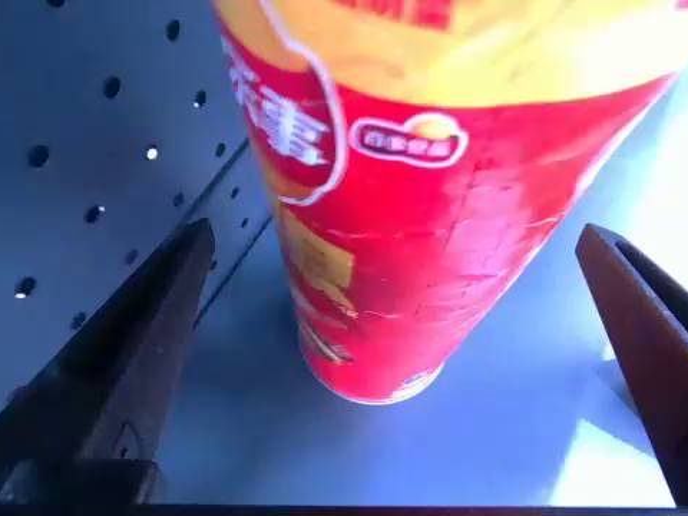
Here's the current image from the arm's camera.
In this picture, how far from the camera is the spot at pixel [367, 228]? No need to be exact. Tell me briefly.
The spot at pixel [367, 228] sits 7 centimeters from the camera.

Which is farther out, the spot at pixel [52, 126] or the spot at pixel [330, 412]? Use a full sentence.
Of the spot at pixel [52, 126] and the spot at pixel [330, 412], the one sitting further away is the spot at pixel [330, 412].

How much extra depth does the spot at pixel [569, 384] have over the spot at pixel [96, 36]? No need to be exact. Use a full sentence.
From the camera, the spot at pixel [569, 384] is more distant than the spot at pixel [96, 36] by 8 centimeters.

